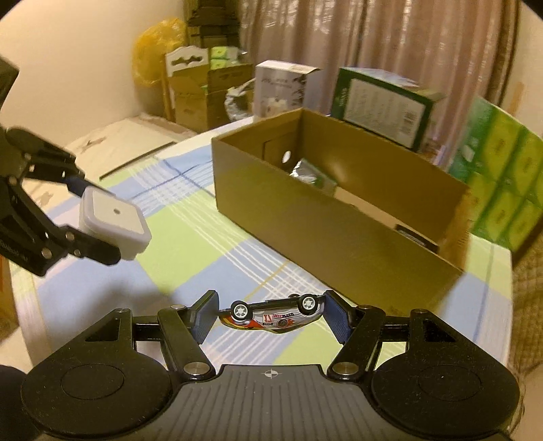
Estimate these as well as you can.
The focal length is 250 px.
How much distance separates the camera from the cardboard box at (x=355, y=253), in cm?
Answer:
25.0
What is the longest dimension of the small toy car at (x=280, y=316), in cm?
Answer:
5.3
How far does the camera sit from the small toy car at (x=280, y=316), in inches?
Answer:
4.9
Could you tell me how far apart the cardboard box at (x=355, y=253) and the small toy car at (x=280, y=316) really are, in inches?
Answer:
6.0
